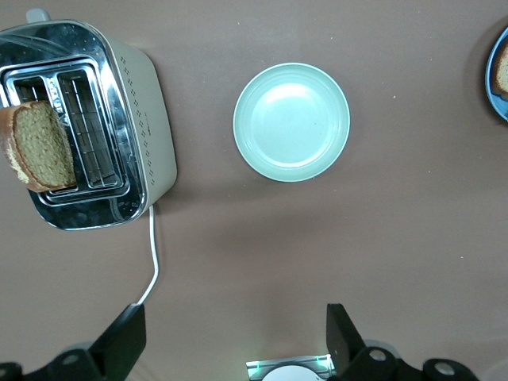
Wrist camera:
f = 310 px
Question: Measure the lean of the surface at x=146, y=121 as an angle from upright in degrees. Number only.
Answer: 1

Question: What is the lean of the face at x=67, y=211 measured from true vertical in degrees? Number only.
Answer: 85

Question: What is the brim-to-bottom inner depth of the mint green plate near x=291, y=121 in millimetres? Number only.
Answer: 17

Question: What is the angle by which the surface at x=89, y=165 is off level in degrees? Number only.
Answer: 51

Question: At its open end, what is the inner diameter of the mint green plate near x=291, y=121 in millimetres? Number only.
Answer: 187

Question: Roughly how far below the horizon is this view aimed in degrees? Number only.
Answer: 76

